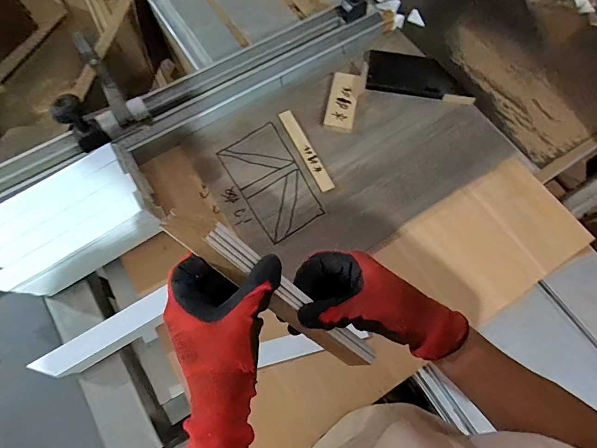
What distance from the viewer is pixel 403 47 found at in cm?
77.3

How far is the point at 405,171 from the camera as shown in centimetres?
63.6

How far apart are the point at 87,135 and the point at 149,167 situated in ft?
0.344

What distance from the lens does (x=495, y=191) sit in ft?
2.096

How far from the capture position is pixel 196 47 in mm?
796

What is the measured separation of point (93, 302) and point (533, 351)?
0.702m

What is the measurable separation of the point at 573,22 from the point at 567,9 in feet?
0.123

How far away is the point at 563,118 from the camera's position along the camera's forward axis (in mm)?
695

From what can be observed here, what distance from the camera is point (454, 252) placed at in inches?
23.79

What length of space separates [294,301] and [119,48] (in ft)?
4.746

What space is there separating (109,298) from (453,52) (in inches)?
32.62

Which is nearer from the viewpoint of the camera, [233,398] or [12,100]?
[233,398]

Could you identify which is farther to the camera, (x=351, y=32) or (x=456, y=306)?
(x=351, y=32)

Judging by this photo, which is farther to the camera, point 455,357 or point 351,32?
point 351,32

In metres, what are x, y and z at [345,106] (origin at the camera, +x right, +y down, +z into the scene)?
(0.087, -0.217, 0.672)

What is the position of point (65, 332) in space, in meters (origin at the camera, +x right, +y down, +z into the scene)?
(-0.374, 0.175, 0.584)

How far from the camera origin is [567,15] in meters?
0.819

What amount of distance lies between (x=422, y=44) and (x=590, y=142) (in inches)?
14.95

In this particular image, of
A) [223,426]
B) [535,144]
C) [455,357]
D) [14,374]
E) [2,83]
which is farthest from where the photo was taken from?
[2,83]

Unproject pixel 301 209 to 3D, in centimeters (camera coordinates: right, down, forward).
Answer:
(0.5, -2.4, 62.1)

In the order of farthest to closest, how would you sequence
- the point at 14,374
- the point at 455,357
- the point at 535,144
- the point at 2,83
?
1. the point at 2,83
2. the point at 535,144
3. the point at 14,374
4. the point at 455,357

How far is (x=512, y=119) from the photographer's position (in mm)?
707

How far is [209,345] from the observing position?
0.292m
